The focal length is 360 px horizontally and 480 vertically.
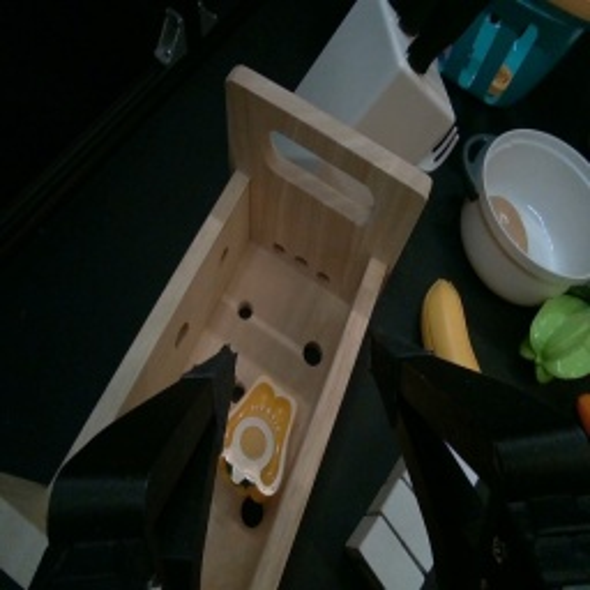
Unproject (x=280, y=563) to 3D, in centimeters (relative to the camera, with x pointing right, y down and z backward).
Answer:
(-0.8, 9.4, -16.9)

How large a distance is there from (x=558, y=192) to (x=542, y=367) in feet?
0.407

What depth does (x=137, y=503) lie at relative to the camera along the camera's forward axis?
68 mm

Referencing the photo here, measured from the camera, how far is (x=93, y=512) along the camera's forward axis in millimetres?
68

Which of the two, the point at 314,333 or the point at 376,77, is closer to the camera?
the point at 376,77

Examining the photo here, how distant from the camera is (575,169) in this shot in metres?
0.306

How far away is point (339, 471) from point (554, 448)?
19.0 cm

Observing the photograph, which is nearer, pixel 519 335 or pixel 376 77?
pixel 376 77

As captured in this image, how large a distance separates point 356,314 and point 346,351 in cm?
1.9

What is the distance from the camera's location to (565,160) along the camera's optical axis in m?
0.309

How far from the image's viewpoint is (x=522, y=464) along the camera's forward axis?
7.1 centimetres

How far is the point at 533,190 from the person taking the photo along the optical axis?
12.70 inches

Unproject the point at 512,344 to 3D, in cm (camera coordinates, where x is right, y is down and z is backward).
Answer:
(18.0, 2.9, -29.7)

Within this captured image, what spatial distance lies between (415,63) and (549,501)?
18.4 centimetres

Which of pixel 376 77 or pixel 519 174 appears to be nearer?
pixel 376 77

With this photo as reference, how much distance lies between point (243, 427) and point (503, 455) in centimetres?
17.6

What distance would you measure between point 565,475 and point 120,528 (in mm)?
88

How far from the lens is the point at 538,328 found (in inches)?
10.75

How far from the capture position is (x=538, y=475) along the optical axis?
0.234ft

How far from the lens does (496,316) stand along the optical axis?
0.305 meters

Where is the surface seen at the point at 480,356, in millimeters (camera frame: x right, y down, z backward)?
(149, 35, -291)
